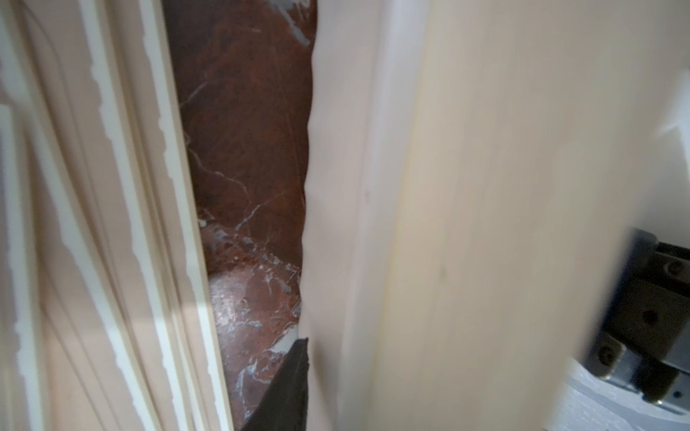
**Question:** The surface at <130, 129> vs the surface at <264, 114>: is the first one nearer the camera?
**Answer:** Yes

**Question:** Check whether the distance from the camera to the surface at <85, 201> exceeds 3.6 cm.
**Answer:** Yes

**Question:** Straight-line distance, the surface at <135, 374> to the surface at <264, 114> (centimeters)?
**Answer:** 10.8

